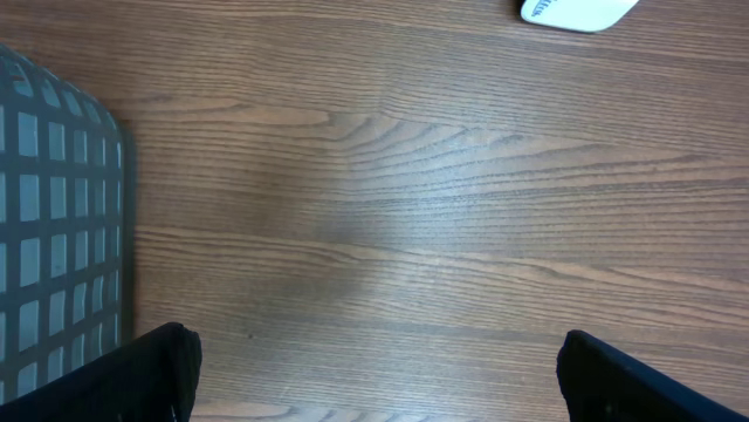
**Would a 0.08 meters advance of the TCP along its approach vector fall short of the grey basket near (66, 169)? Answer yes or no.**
Yes

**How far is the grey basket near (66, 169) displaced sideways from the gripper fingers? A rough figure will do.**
0.20 meters left

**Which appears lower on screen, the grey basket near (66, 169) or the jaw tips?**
The jaw tips

